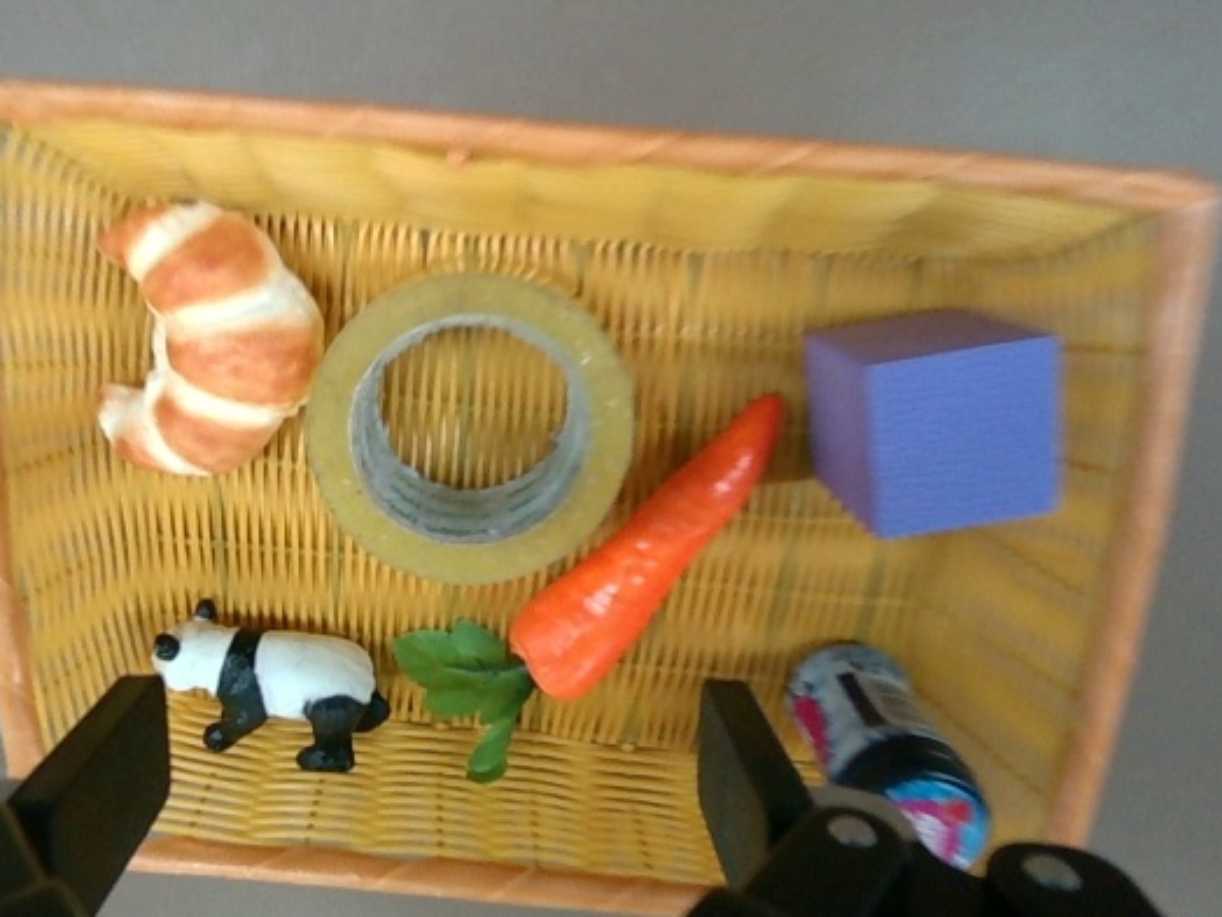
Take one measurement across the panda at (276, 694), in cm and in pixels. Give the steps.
True size ≈ 9.5 cm
Opposite edges: (152, 661), (380, 722)
Size in pixels = √((380 - 152)² + (722 - 661)²) = 236 px
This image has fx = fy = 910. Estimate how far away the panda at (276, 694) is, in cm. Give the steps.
Distance from the camera = focal length × true size / size in pixels = 910 × 9.5 / 236 = 36.6 cm
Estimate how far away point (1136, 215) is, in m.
0.283
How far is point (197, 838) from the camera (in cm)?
34.5
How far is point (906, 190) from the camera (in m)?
0.280
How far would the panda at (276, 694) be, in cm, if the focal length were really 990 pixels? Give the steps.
Distance from the camera = focal length × true size / size in pixels = 990 × 9.5 / 236 = 39.9 cm
